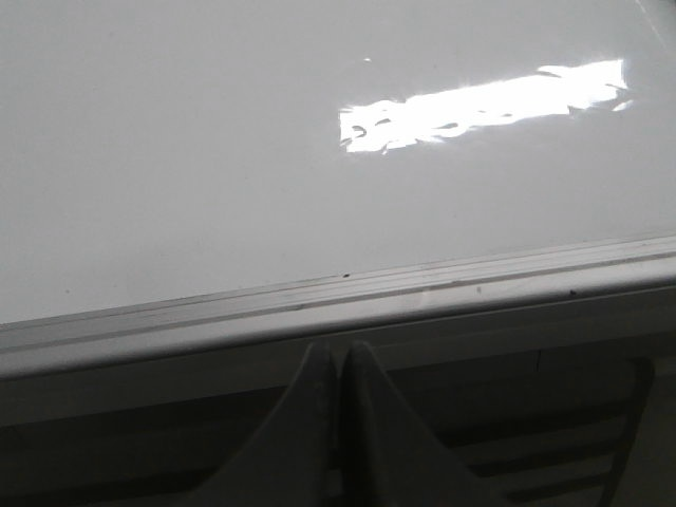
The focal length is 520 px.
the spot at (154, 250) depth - 20 centimeters
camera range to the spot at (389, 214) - 21 centimeters
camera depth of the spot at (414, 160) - 22 centimeters
